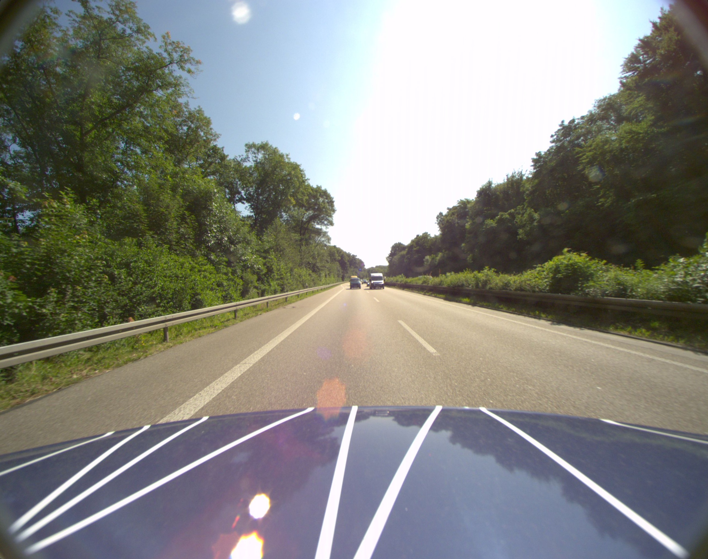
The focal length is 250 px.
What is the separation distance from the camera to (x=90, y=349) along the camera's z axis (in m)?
4.76

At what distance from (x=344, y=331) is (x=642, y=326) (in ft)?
25.3

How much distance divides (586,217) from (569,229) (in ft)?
5.66

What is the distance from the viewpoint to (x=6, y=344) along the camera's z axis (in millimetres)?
5159

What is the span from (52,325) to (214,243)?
8520 mm

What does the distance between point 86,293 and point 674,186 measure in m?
32.4

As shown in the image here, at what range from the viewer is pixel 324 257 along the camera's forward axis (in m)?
46.1

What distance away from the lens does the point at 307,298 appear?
76.7ft

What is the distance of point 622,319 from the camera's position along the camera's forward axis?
22.5 feet

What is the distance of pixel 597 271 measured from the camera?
7890 mm

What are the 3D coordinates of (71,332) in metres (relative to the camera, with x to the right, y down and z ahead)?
(-6.49, 1.14, 5.68)

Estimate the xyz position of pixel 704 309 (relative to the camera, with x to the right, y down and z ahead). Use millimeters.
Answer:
(7217, 563, 5134)

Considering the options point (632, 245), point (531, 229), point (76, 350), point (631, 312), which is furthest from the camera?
point (531, 229)

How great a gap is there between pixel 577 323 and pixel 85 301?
1361cm

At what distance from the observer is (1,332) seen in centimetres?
509

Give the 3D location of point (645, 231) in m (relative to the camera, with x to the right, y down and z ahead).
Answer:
(22.24, -3.86, 19.05)

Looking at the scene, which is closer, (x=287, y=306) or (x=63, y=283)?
(x=63, y=283)

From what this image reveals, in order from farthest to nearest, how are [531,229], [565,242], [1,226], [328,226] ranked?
[328,226] > [531,229] > [565,242] > [1,226]

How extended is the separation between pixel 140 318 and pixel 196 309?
287cm

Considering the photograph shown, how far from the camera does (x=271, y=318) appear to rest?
11.3 m

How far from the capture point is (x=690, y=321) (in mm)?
4994

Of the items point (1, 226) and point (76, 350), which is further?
point (1, 226)

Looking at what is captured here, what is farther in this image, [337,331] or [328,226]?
[328,226]
